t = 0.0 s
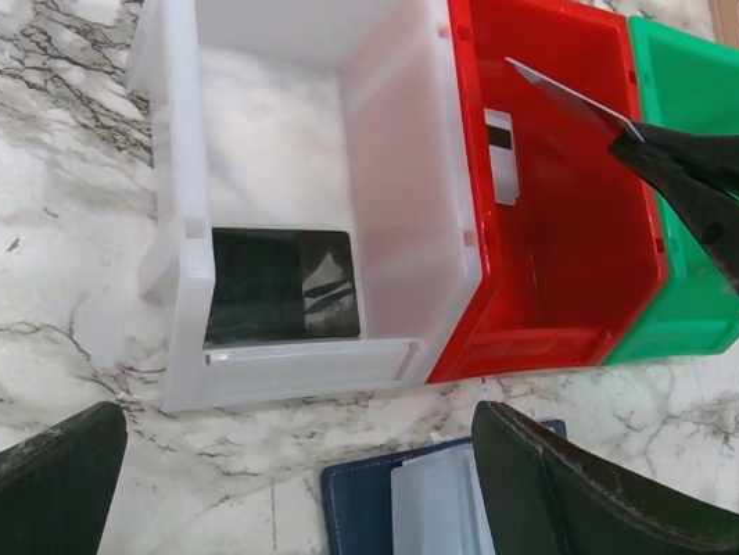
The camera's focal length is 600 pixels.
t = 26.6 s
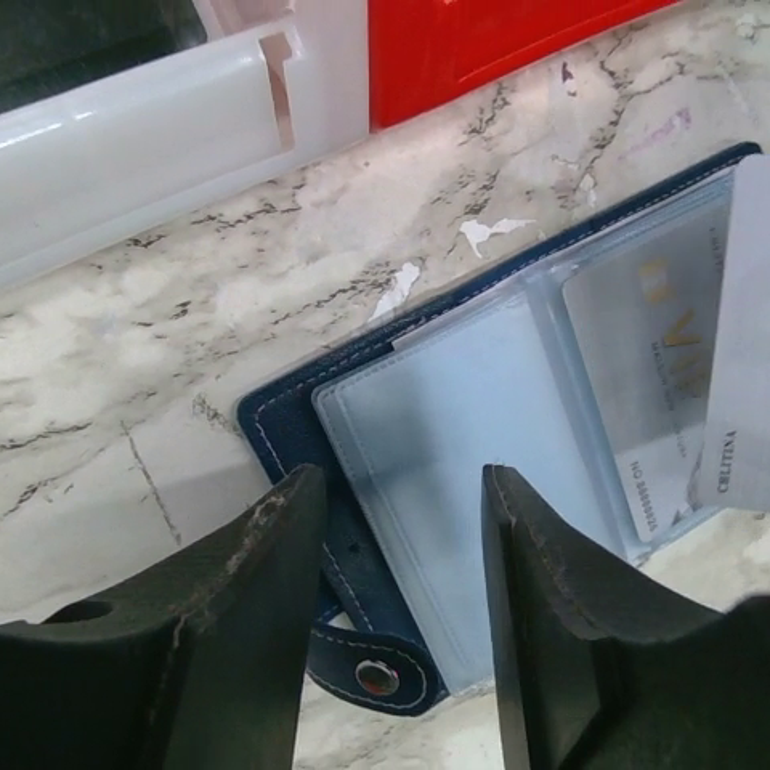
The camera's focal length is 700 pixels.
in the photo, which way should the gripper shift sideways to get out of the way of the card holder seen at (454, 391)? left
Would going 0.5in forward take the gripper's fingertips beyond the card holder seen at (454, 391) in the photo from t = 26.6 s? no
